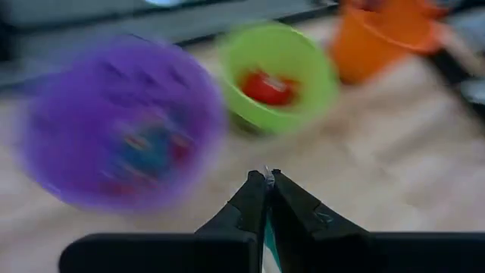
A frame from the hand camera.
The purple bucket at column 123, row 128 doesn't move. Which direction in the frame, up or down, does the lime green bucket at column 267, row 46 have to travel to reach it?
a: down
b: up
a
Horizontally in the image, is the lime green bucket at column 267, row 46 on the left or the right of the purple bucket at column 123, row 128?
a: left
b: right
b
Does the purple bucket at column 123, row 128 measure wider than 8.5 cm?
a: No
b: Yes
b
